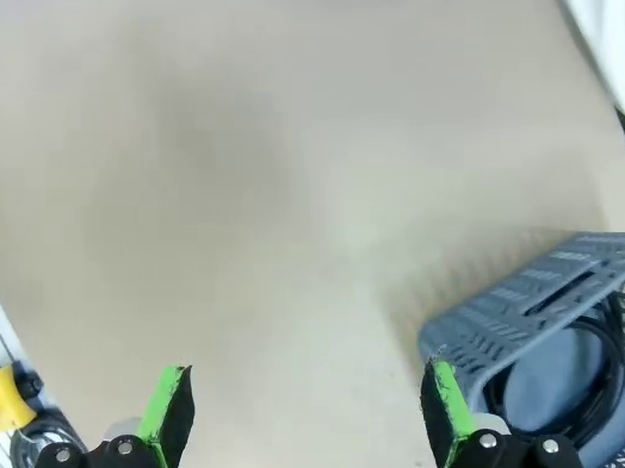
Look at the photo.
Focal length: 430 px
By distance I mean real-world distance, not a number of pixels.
A straight line from the point at <301, 359> to the point at <619, 8> would be 419 millimeters long.
From where the picture was taken, the point at <72, 93> is about 301 millimeters away.
The distance from the camera to the point at <433, 138> comes out to 329 millimeters.
The z-distance from the camera to the point at <540, 128> is 337 millimeters.
The image puts the point at <301, 359> at a depth of 332 millimeters.
The point at <180, 145> appears at a camera distance of 313 millimeters.
